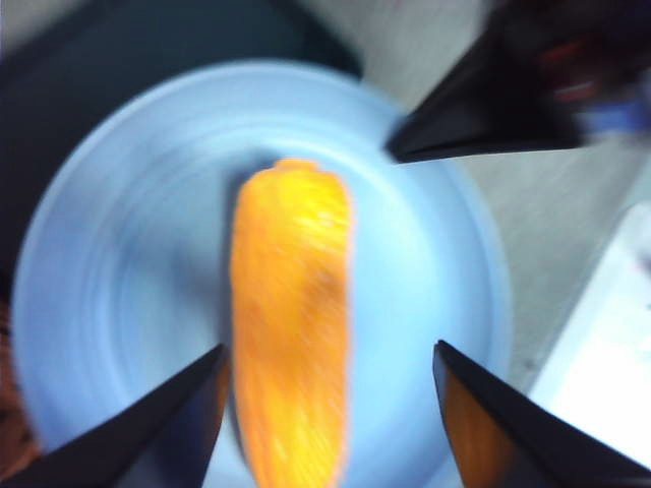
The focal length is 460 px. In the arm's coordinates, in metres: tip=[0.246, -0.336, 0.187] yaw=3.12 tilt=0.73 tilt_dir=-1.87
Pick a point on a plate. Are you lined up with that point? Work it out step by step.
Plate: at (123, 292)
Going straight down, the gripper lands at: (294, 374)
Offset right in the image ≈ -0.073 m
Offset up in the image ≈ 0.035 m
Image right, in the arm's axes = (cos(yaw), sin(yaw)) = (cos(3.12), sin(3.12)) = (-1.000, 0.022)
Image up, in the arm's axes = (-sin(yaw), cos(yaw)) = (-0.022, -1.000)
Move = offset right × image right + offset up × image up = -0.073 × (-1.000, 0.022) + 0.035 × (-0.022, -1.000) = (0.072, -0.037) m
Goal = tip + move = (0.246, -0.336) + (0.072, -0.037) = (0.318, -0.373) m
Length of the move = √(0.072² + (-0.037)²) = 0.081 m
Lined up (within 0.02 m)? 0.081 ≥ 0.02, so no
